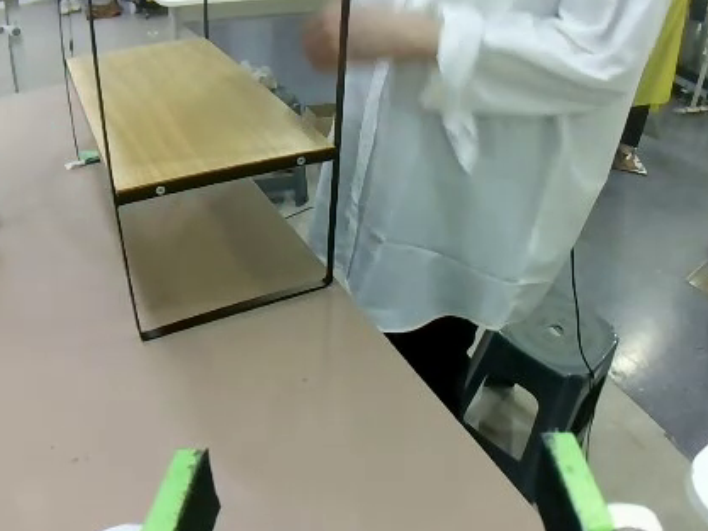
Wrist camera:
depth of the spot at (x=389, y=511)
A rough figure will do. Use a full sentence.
The estimated depth of the spot at (x=389, y=511) from the camera is 44 cm.
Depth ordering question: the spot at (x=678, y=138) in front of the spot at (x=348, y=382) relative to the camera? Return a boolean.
false
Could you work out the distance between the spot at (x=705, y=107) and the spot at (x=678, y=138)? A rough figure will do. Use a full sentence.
The vector from the spot at (x=705, y=107) to the spot at (x=678, y=138) has a length of 95 cm.
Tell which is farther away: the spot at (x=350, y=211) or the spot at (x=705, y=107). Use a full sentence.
Of the spot at (x=350, y=211) and the spot at (x=705, y=107), the one with the larger depth is the spot at (x=705, y=107).
